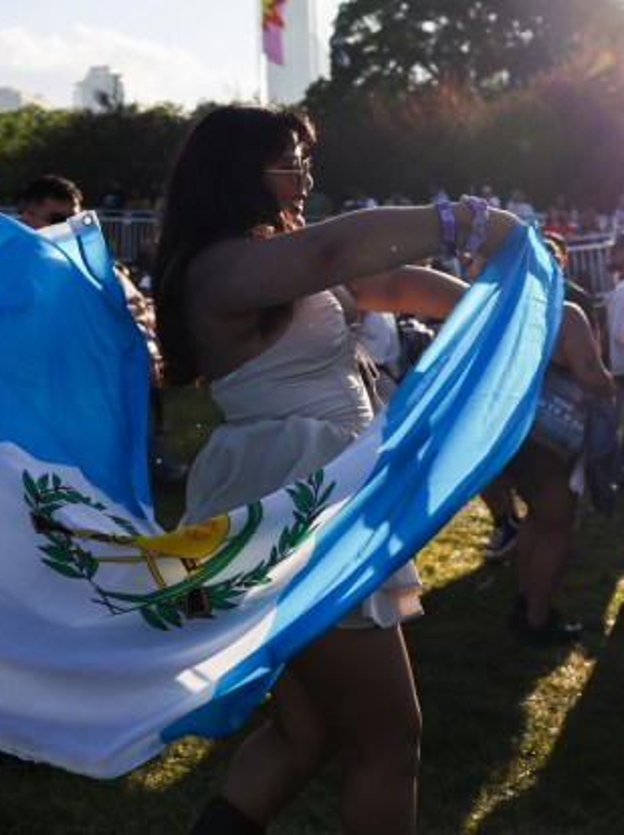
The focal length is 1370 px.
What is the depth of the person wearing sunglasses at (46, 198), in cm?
589.5
